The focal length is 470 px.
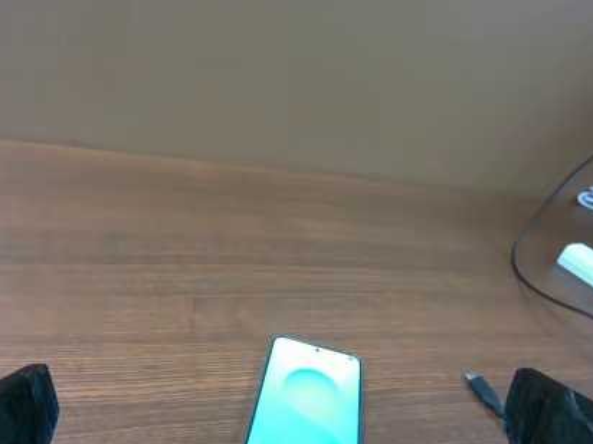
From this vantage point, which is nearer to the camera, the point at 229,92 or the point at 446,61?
the point at 229,92

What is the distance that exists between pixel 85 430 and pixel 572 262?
575mm

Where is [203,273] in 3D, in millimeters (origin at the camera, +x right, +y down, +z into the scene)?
(-81, 45, 408)

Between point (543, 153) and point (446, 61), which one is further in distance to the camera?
point (543, 153)

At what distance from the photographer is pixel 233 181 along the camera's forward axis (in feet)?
1.931

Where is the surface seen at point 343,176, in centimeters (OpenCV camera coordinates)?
(6.8, -6.8, 69.0)

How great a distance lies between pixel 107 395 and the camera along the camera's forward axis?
27.9 cm

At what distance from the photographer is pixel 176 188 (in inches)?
20.96

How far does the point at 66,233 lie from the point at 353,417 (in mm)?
290

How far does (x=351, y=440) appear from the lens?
286mm

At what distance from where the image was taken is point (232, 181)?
1.928 ft

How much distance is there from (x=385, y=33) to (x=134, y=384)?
0.507 metres

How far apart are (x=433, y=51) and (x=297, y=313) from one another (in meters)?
0.426

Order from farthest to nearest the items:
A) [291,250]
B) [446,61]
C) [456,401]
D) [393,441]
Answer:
1. [446,61]
2. [291,250]
3. [456,401]
4. [393,441]

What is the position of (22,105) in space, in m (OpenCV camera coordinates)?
(-0.319, -0.136, 0.534)

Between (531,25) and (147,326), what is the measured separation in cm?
62.7

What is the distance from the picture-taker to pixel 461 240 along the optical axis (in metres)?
0.589

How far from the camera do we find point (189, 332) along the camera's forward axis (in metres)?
0.341

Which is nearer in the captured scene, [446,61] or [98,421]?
[98,421]

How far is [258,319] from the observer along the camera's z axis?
0.372 meters

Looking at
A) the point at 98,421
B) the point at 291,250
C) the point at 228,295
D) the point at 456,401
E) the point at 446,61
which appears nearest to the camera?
the point at 98,421

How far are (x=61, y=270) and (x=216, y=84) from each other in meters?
0.311

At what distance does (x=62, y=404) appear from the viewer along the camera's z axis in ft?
0.875
